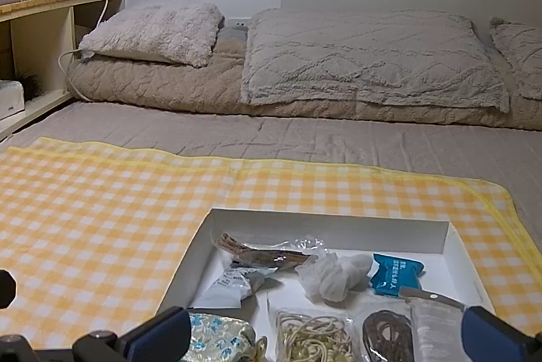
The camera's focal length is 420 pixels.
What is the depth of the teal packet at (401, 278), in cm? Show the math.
Real span ~ 5.3 cm
Edges: (374, 273), (418, 281)
Span in the image = sqrt((418 - 374)**2 + (281 - 273)**2) = 45 px
Distance = focal length * real span / span in the image = 420 * 5.3 / 45 = 49.5 cm
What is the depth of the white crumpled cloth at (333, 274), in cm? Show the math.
Real span ~ 5.8 cm
Edges: (332, 304), (335, 252)
Span in the image = sqrt((335 - 332)**2 + (304 - 252)**2) = 52 px
Distance = focal length * real span / span in the image = 420 * 5.8 / 52 = 46.8 cm
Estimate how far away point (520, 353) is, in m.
0.087
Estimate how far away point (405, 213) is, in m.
0.641
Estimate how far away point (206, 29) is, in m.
1.068
